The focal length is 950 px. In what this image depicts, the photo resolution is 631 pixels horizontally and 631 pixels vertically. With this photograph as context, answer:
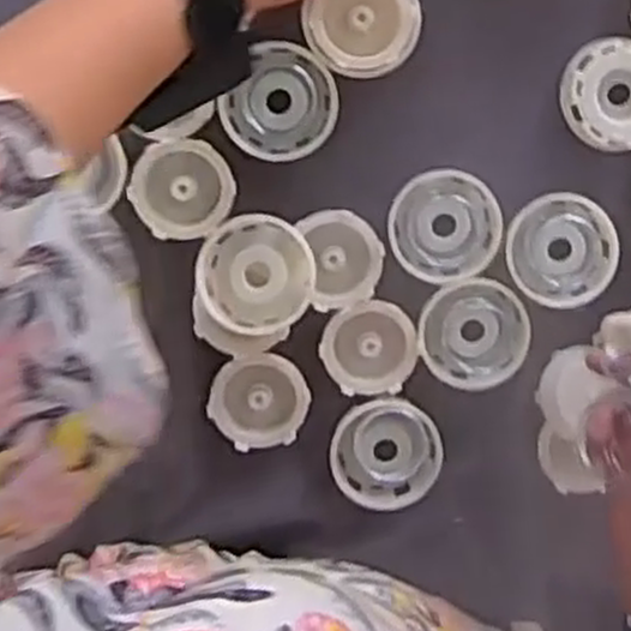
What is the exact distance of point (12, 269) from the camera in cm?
34.8

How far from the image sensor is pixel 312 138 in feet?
1.785

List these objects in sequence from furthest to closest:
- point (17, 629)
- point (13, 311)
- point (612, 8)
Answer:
point (612, 8)
point (13, 311)
point (17, 629)

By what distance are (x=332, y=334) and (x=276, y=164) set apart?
0.339 ft

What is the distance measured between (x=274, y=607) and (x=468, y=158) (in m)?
0.311

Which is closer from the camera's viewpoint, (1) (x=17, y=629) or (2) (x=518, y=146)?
(1) (x=17, y=629)

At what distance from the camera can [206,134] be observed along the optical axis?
0.540 m

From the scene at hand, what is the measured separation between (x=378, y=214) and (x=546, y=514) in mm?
207

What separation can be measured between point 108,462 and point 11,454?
0.129ft

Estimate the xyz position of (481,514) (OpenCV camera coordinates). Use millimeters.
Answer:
(101, 118, 586)

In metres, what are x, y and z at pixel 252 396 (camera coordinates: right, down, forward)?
(-0.036, 0.046, 0.575)

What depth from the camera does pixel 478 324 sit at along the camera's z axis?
1.841 feet

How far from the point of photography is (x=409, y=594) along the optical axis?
51.3 cm

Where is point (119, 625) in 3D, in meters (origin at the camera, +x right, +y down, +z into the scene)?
(-0.058, 0.093, 0.313)

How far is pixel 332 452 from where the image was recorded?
57.9 centimetres

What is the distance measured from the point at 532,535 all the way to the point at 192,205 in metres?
0.282

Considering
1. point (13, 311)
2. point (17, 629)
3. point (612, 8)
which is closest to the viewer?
point (17, 629)

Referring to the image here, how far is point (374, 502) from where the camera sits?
591mm

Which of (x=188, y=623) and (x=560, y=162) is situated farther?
(x=560, y=162)

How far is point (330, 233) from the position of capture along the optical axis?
553 millimetres

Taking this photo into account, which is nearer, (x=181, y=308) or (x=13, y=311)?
(x=13, y=311)

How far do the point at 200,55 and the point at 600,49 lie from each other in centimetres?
23.4

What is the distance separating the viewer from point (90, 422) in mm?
381
